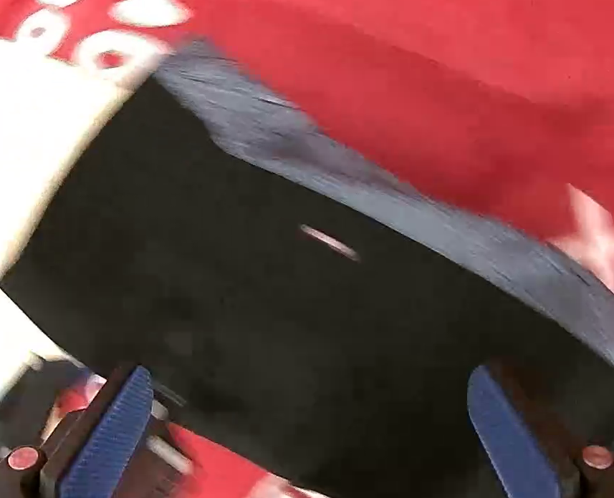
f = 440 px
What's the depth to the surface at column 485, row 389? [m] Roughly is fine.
about 0.10 m

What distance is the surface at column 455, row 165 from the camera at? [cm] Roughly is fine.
about 26 cm

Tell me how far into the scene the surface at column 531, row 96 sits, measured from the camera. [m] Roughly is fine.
about 0.19 m

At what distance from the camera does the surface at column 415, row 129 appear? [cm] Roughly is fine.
about 26 cm

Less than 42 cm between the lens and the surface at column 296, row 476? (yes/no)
yes

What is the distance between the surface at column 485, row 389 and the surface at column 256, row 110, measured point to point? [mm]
about 236 mm

